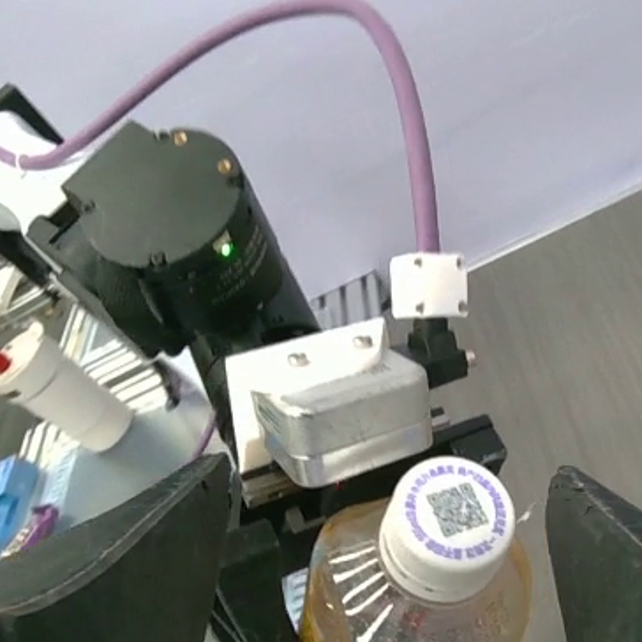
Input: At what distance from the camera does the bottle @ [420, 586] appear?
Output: It's roughly 16.4 cm from the lens.
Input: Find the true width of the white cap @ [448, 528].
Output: 2.9 cm wide.
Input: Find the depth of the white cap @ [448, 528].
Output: Estimated at 16.0 cm.
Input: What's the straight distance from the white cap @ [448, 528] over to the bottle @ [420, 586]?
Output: approx 1.7 cm
